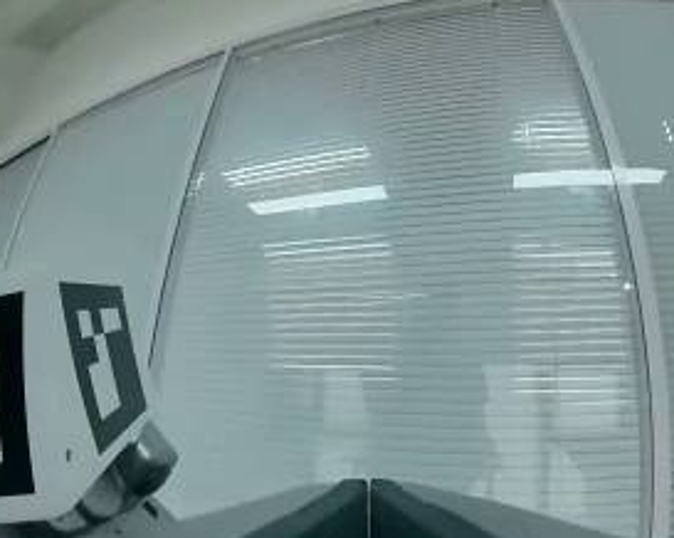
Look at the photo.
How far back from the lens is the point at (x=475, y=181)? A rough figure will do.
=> approx. 30 inches
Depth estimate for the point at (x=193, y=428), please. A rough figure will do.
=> approx. 31 inches
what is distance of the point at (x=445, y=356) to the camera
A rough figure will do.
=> approx. 26 inches
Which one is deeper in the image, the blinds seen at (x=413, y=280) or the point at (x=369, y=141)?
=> the point at (x=369, y=141)
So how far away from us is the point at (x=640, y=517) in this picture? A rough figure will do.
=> approx. 17 inches
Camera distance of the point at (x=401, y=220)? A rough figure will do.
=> approx. 31 inches
